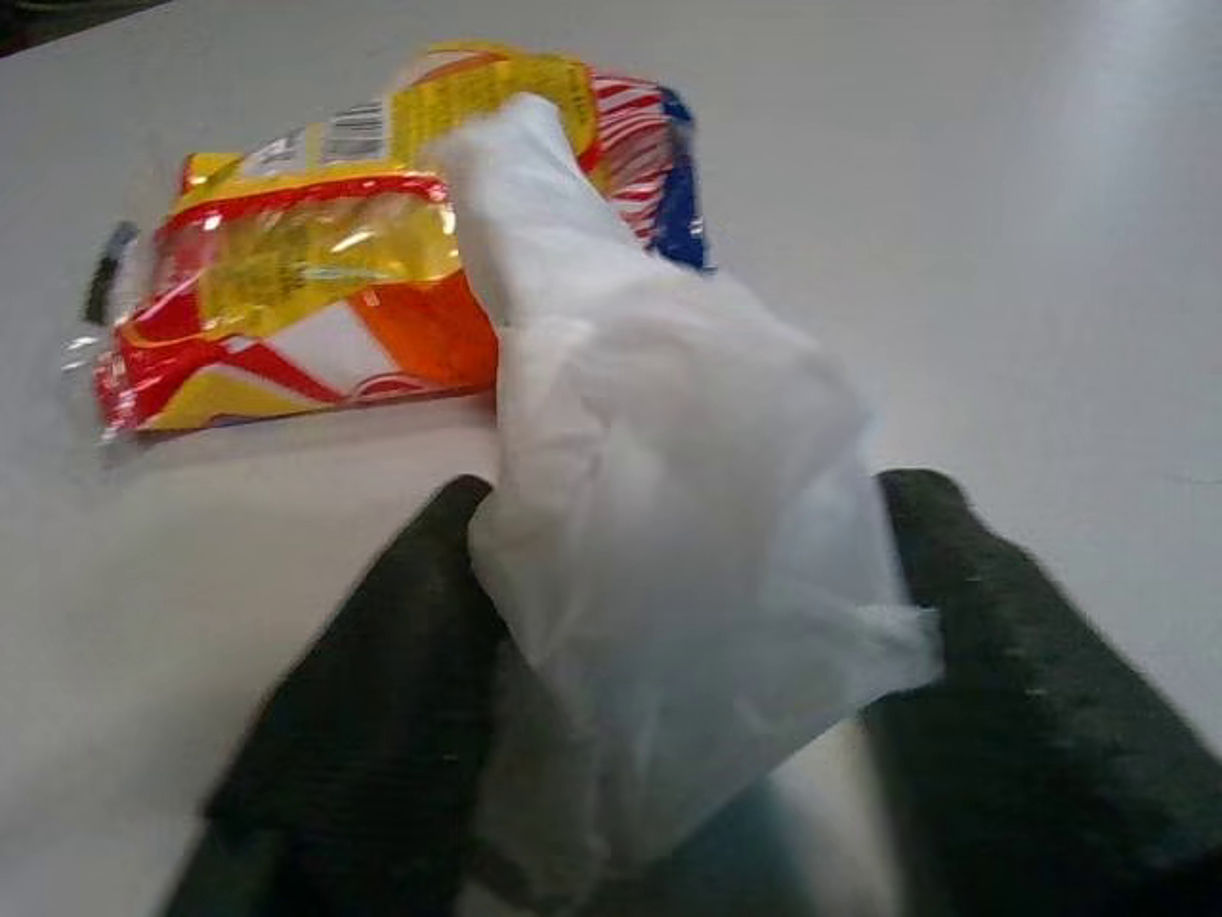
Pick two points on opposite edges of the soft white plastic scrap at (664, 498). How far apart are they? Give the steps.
Real span ≈ 3.8 cm
Endpoints: (477, 509), (877, 486)
Span in the image = √((877 − 477)² + (509 − 486)²) = 401 px
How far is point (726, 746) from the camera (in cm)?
7.1
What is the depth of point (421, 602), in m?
0.068
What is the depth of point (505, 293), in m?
0.089
